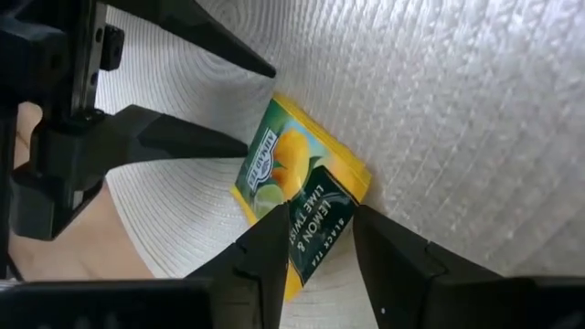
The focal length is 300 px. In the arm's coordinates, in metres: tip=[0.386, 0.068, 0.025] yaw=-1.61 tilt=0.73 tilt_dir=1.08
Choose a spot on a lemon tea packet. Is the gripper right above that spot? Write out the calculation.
Lemon tea packet: at (302, 169)
Where the gripper would land: (347, 208)
Gap right in the image ~ -0.026 m
Gap up in the image ~ 0.014 m
Image right, in the arm's axes = (cos(yaw), sin(yaw)) = (cos(-1.61), sin(-1.61)) = (-0.039, -0.999)
Image up, in the arm's axes = (-sin(yaw), cos(yaw)) = (0.999, -0.039)
Move = gap right * image right + gap up * image up = -0.026 * (-0.039, -0.999) + 0.014 * (0.999, -0.039) = (0.015, 0.025) m
Target = tip + move = (0.386, 0.068) + (0.015, 0.025) = (0.401, 0.093) m
Distance to move = sqrt(0.015**2 + 0.025**2) = 0.029 m
Lined up (within 0.02 m)? 0.029 >= 0.02, so no
